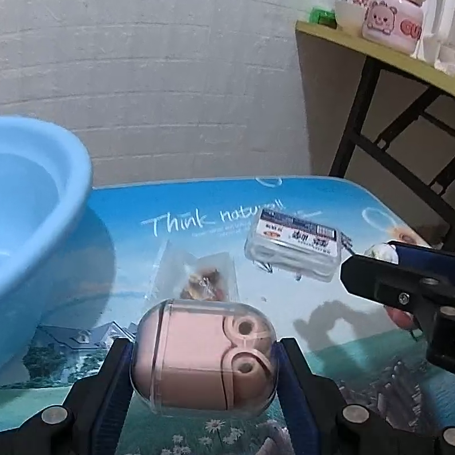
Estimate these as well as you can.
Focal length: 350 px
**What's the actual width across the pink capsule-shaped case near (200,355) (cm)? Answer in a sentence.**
In reality, the pink capsule-shaped case near (200,355) is 4.3 centimetres wide.

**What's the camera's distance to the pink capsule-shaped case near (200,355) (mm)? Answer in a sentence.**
The depth of the pink capsule-shaped case near (200,355) is 104 millimetres.

